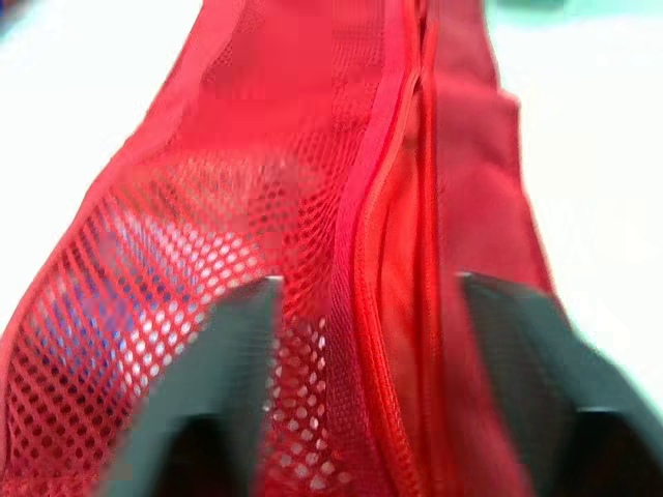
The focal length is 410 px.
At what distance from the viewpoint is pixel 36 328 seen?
12.0 cm

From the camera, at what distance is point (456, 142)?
0.16 metres

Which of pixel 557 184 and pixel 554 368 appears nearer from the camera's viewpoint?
pixel 554 368

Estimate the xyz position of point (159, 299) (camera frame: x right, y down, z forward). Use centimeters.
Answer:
(-5.4, 1.5, 12.4)

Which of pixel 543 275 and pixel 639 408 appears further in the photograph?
pixel 543 275

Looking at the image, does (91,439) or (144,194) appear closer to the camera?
(91,439)

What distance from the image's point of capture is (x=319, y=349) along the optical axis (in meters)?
0.11

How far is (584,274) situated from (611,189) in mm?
41

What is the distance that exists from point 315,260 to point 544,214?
78 mm

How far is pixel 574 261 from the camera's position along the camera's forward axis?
0.12 m

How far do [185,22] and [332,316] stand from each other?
258 mm

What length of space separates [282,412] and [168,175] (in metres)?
0.10

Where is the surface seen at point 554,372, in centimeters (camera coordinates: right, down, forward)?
(3.5, 1.9, 6.5)

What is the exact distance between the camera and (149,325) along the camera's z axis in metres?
0.12

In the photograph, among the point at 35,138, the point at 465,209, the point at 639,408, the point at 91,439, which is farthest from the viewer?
the point at 35,138

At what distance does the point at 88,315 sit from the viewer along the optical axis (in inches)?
4.85

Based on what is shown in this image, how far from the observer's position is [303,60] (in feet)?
0.69

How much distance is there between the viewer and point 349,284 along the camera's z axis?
0.12 meters

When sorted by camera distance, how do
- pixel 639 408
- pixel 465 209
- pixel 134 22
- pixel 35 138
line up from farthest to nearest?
pixel 134 22 > pixel 35 138 > pixel 465 209 > pixel 639 408

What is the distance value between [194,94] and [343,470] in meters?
0.19

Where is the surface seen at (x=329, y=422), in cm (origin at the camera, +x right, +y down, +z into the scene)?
(-0.1, 4.3, 10.1)

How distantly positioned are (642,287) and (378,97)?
0.385 feet

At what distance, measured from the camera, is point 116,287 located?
5.03 inches
